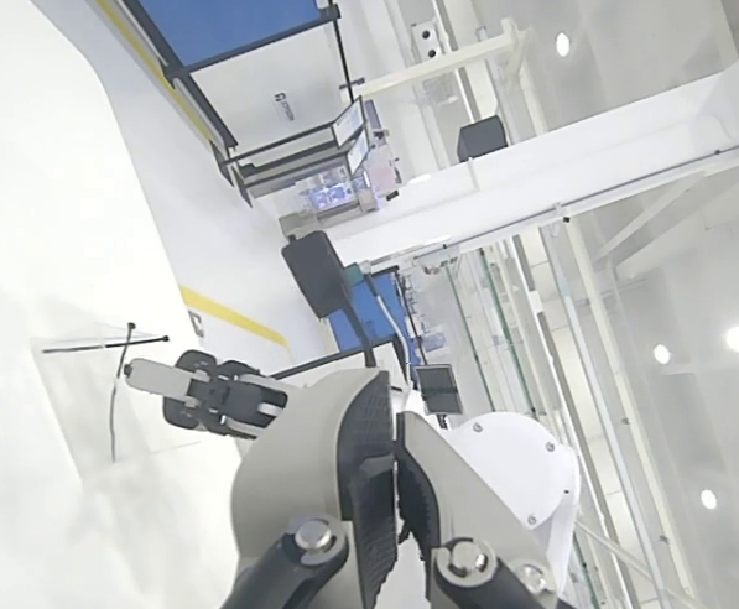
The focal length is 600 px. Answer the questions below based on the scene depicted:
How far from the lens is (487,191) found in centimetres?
280.6

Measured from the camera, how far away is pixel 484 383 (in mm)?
4737

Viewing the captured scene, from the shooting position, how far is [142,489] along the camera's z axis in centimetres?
44.1

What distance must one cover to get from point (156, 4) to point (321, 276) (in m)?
2.829

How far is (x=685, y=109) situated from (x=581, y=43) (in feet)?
4.683

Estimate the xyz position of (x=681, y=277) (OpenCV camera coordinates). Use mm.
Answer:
(1889, -160, 3509)

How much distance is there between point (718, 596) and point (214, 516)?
4448 millimetres

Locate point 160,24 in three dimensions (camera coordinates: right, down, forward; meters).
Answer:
(-0.945, -1.249, 2.845)

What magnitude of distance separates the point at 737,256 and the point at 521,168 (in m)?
1.316

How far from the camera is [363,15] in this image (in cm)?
442.8

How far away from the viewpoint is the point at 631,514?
4.262 meters

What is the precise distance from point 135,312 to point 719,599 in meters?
4.558

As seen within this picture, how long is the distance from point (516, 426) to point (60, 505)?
28.5cm

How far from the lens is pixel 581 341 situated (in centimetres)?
446.1

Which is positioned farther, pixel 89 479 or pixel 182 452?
pixel 182 452

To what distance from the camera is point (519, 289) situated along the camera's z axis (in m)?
4.688

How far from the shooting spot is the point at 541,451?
0.323m

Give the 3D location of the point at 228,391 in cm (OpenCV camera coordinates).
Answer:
(-8.6, 5.4, 35.0)

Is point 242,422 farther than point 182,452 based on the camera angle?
No

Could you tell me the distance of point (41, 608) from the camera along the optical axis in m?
0.288
